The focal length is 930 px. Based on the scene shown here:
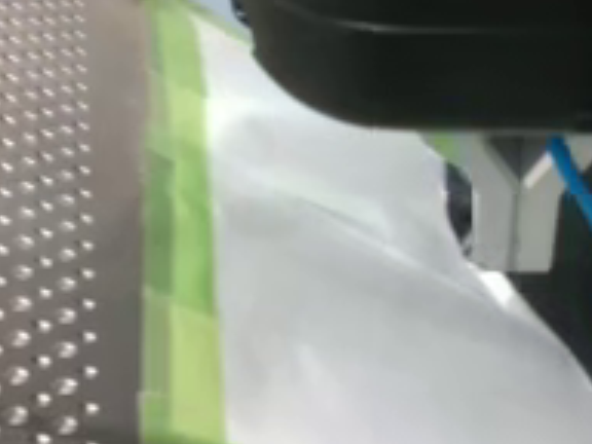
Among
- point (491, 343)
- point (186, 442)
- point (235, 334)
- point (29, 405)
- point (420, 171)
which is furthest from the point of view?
point (420, 171)

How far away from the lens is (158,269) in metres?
0.502

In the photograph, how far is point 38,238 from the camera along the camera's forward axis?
1.544 feet

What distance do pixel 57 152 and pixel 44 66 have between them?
0.080 meters

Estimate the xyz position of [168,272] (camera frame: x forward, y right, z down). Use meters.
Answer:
(0.504, -0.065, 0.026)

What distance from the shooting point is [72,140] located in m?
0.543

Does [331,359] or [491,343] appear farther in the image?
[491,343]

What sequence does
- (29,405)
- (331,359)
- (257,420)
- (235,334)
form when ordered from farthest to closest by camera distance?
(331,359), (235,334), (257,420), (29,405)

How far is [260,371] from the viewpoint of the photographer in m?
0.492

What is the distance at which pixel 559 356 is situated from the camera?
2.385 ft

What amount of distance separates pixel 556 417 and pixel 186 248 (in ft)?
0.963

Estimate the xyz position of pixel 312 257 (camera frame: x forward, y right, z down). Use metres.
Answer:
(0.611, 0.011, 0.023)

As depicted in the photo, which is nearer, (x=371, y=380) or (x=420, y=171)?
(x=371, y=380)

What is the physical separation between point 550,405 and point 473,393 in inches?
3.23

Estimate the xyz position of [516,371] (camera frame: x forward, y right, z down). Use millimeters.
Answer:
(664, 158, 109)

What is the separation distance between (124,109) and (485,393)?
0.962 ft

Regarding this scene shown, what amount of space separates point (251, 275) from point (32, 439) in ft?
0.611

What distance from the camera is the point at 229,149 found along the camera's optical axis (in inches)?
25.12

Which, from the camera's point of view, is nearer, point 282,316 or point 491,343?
point 282,316

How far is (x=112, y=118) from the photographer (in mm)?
581

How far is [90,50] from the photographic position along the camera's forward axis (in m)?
0.626

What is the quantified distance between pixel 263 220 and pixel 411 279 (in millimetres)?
138

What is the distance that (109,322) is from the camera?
17.91 inches
